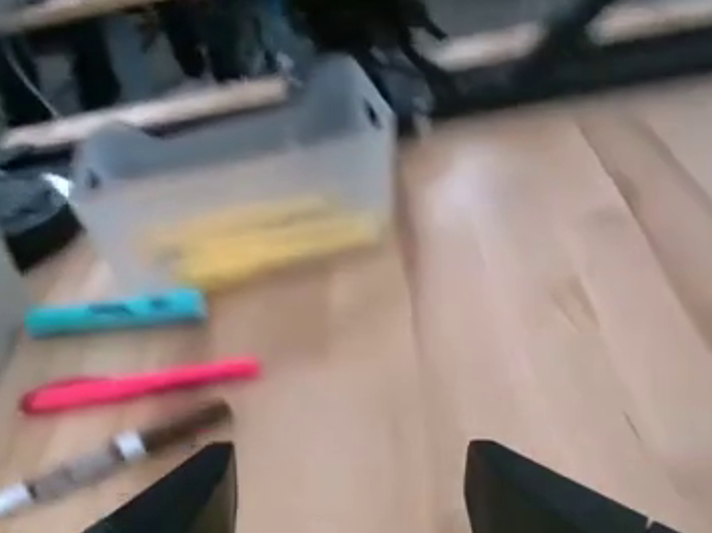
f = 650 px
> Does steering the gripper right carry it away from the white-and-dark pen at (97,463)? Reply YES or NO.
YES
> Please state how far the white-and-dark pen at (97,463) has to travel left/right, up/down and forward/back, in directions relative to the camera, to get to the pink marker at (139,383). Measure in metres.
0.014 to the right, 0.039 up and 0.031 forward
